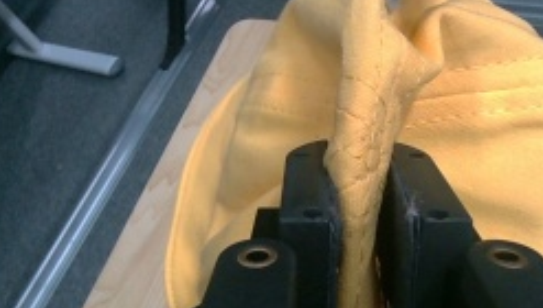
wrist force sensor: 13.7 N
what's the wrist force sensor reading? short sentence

The wrist force sensor reads 13.7 N.

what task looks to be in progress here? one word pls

Grasping

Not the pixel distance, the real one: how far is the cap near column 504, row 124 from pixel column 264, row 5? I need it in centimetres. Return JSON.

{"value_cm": 150.0}

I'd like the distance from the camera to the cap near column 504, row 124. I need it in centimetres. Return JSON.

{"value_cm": 12.5}

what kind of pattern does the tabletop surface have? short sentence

It has a light wood-grain pattern.

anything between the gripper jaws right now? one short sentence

The jaws are pinching a fold of stitched yellow fabric.

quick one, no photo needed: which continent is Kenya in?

Africa

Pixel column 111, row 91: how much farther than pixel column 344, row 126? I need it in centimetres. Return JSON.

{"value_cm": 143.2}

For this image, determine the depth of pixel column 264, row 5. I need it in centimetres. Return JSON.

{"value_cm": 154.8}

